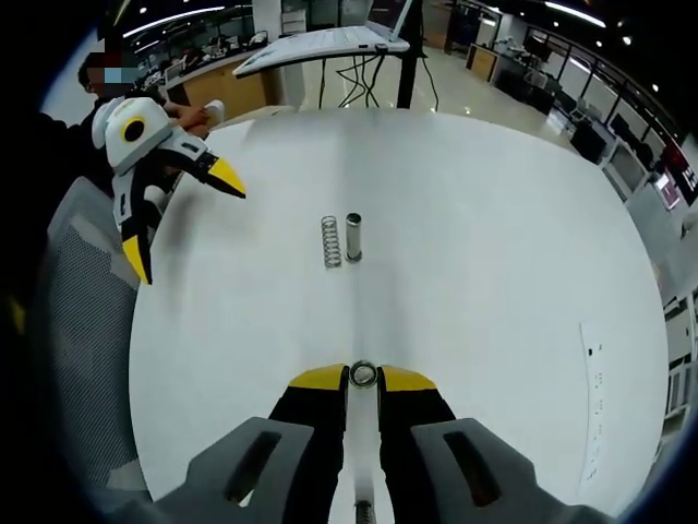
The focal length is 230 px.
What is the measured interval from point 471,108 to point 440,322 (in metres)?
3.12

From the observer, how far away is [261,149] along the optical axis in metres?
0.31

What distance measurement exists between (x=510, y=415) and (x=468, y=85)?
440.2 centimetres

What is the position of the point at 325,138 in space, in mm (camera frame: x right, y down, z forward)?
(-51, -198, 315)

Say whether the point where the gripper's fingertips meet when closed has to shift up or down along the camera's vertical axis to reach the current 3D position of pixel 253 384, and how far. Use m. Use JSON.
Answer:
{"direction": "down", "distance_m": 0.040}

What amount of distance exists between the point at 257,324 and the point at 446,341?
168 mm

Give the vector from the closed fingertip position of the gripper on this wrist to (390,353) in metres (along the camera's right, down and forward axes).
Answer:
(0.023, 0.011, 0.056)

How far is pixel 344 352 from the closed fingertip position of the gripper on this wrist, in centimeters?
5.9

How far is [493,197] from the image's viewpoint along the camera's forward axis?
0.27m

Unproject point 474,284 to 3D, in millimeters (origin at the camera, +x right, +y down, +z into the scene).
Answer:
(117, 18, 211)

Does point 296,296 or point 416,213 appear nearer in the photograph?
point 296,296

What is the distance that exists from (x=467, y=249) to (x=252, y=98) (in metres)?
2.04

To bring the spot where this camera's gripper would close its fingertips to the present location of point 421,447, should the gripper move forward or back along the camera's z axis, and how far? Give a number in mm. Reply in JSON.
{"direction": "back", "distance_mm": 79}

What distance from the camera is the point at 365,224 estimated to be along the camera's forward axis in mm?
240

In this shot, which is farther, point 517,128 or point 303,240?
point 517,128

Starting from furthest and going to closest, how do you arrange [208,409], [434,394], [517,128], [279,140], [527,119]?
1. [527,119]
2. [517,128]
3. [279,140]
4. [208,409]
5. [434,394]

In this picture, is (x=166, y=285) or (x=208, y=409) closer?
(x=208, y=409)

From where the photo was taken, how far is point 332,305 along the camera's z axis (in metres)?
0.20

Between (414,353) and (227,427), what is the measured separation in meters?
0.18

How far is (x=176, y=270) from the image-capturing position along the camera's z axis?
210 mm

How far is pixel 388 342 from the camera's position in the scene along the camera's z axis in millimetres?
186

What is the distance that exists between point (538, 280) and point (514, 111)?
391.7cm

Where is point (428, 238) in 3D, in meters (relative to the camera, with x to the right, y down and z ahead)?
(0.073, -0.029, 0.234)

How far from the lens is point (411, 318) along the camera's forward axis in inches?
7.70

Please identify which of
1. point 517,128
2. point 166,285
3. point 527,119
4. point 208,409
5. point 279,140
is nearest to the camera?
point 208,409

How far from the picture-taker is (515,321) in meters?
0.19

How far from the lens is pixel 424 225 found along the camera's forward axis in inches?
9.51
